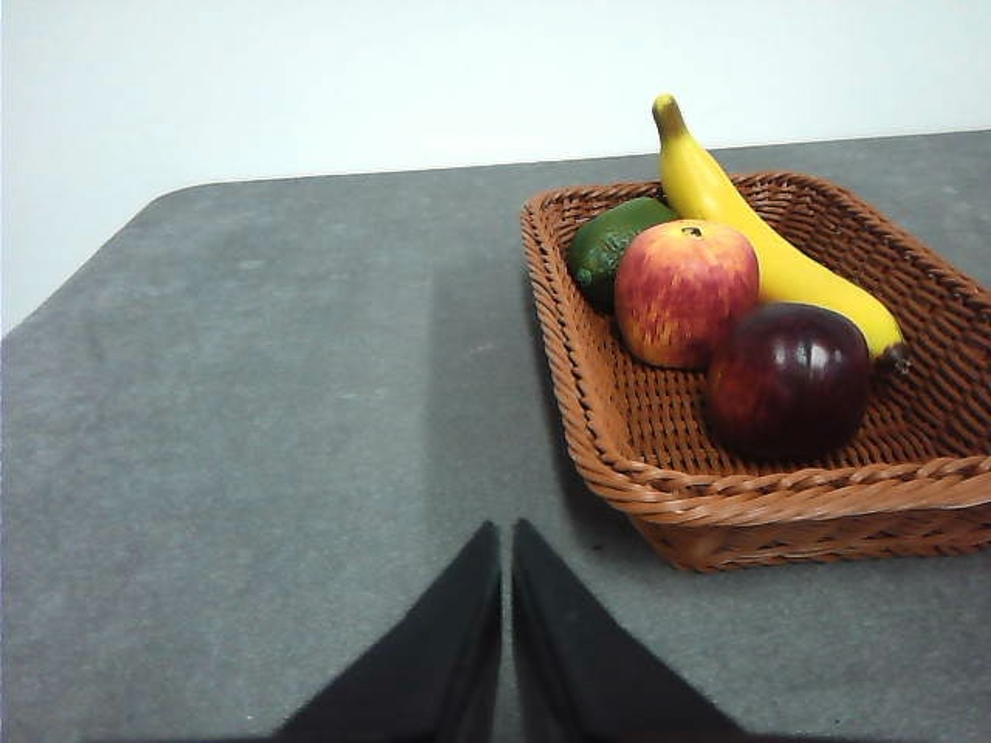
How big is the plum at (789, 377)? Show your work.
Physical size ~ 6.3 cm
Opposite edges: (781, 459), (797, 304)
Apparent size = sqrt((797 - 781)**2 + (459 - 304)**2) = 156 px
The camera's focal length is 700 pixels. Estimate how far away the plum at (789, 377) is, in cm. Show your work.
Distance = focal length * physical size / apparent size = 700 * 6.3 / 156 = 28.3 cm
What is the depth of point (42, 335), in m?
0.440
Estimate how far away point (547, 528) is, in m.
0.284
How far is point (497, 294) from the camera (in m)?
0.465
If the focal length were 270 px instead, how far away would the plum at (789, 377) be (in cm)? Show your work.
Distance = focal length * physical size / apparent size = 270 * 6.3 / 156 = 10.9 cm
